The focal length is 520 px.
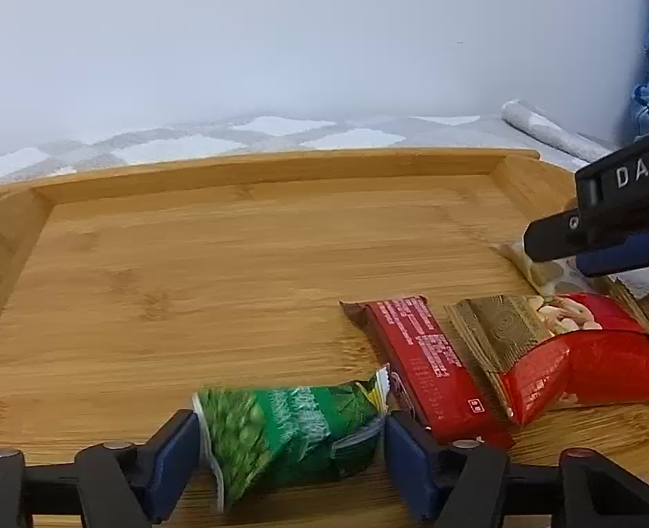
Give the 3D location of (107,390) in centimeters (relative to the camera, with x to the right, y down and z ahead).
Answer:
(-8.5, 4.9, 18.6)

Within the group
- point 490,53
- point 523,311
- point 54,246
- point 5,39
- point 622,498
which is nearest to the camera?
point 622,498

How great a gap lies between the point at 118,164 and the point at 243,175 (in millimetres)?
139

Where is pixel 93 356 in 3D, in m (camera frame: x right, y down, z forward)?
(-0.097, 0.038, 0.200)

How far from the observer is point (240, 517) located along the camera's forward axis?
14.2 cm

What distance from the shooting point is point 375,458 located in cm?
15.6

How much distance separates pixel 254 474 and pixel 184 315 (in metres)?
0.10

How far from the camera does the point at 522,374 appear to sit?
0.534 feet

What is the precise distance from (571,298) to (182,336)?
0.16 metres

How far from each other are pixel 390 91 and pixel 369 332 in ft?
1.35

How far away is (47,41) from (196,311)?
0.40m

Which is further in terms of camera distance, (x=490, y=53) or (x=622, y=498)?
(x=490, y=53)

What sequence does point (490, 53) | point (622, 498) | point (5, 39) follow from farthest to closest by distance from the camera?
point (490, 53) → point (5, 39) → point (622, 498)

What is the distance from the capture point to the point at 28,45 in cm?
43.8

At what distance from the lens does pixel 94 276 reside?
0.25 meters

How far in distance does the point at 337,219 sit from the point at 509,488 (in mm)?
216

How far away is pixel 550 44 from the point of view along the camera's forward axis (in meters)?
0.54

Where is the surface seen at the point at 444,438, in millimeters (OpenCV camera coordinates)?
(39, 55, 157)

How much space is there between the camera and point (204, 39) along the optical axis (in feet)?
1.58

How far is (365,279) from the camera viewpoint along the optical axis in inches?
9.80

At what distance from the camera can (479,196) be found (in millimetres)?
325

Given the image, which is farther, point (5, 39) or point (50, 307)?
point (5, 39)

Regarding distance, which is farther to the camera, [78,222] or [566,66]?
[566,66]
